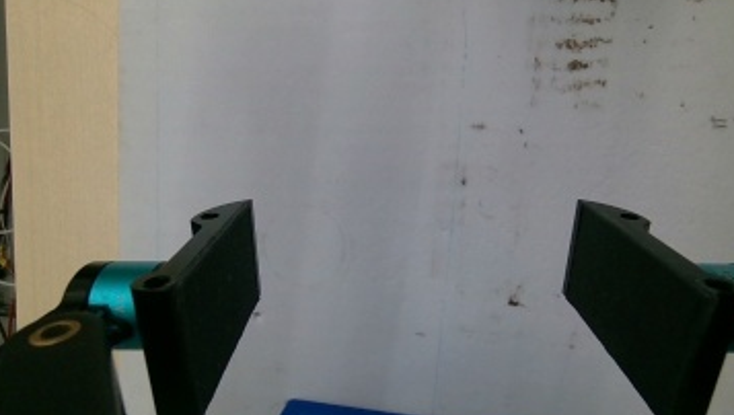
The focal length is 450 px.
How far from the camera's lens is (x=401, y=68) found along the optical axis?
24.9 cm

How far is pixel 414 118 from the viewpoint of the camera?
0.251 metres

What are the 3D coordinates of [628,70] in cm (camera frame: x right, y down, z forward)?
(13.8, -7.2, 23.4)

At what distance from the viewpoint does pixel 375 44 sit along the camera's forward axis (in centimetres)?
24.9

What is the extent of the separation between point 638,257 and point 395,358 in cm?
20.7

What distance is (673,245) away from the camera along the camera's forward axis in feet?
0.788

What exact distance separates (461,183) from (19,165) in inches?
11.53

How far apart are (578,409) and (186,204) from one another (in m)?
0.266

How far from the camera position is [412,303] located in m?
0.262

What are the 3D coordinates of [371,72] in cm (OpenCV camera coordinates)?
(0.2, -7.5, 25.1)

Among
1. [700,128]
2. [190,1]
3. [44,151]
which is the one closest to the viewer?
[700,128]

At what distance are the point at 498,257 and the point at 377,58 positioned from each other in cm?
13.1

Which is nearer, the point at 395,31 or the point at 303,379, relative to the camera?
the point at 395,31

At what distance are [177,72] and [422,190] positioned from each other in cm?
15.9

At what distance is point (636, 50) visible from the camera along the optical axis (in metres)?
0.232

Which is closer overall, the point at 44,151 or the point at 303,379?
the point at 303,379

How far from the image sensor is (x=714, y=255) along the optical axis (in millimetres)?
238

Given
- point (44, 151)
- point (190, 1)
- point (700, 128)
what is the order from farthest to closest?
point (44, 151), point (190, 1), point (700, 128)

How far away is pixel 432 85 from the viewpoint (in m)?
0.247

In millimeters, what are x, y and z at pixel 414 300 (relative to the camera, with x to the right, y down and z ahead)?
(28, 55, 262)

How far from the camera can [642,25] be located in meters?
0.231

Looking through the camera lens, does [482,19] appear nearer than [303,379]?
Yes

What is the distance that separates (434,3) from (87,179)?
242 mm
